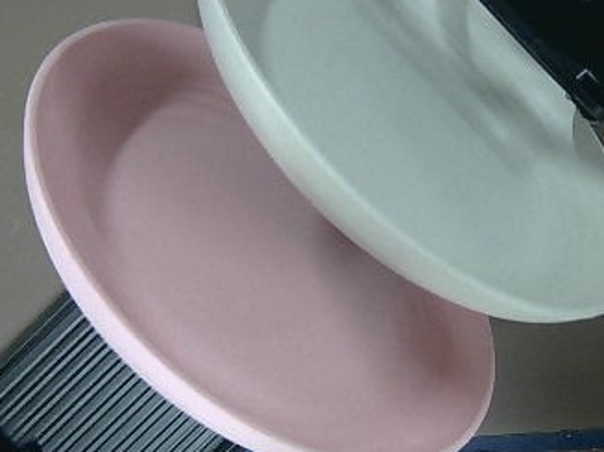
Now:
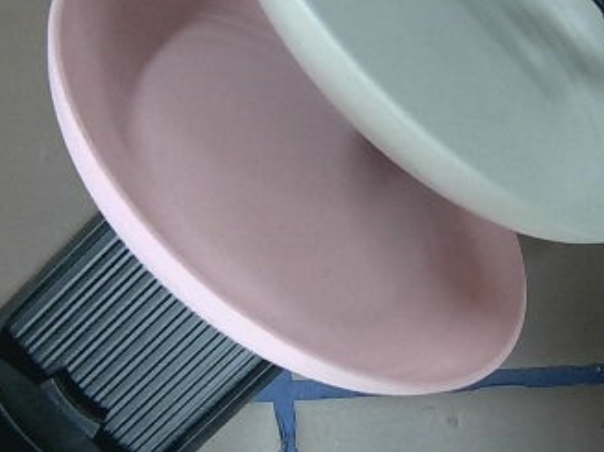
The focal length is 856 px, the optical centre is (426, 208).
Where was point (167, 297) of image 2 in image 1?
[133, 375]
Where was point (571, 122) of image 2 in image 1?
[537, 196]
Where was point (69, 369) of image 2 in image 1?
[39, 443]
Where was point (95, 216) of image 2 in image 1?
[63, 293]
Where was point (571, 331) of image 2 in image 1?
[541, 398]
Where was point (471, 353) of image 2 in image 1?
[441, 428]
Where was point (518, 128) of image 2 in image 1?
[484, 205]
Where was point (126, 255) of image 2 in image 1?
[93, 332]
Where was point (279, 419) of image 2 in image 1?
out of view
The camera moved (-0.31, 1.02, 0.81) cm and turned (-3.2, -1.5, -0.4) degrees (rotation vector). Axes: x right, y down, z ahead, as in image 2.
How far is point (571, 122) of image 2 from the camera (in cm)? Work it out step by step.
In image 1: (537, 196)
Lens distortion: small
Corrected for the turn = (537, 196) rotated by (3.2, 1.5, 0.4) degrees = (560, 149)
Parallax in y = 149 - 122 = 27 px
Pixels from centre = 149 - 208 = -59 px
Depth = (focal length * move down - pixels from centre * move ahead) / parallax = (856 * 1.02 - (-59) * 0.81) / 27 = (873.12 - (-47.79)) / 27 = 920.91 / 27 = 34.1 cm
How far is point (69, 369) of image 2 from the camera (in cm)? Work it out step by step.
In image 1: (39, 443)
Lens distortion: small
Corrected for the turn = (39, 443) rotated by (3.2, 1.5, 0.4) degrees = (69, 387)
Parallax in y = 387 - 369 = 18 px
Pixels from centre = 387 - 208 = 179 px
Depth = (focal length * move down - pixels from centre * move ahead) / parallax = (856 * 1.02 - 179 * 0.81) / 18 = (873.12 - 144.99) / 18 = 728.13 / 18 = 40.5 cm
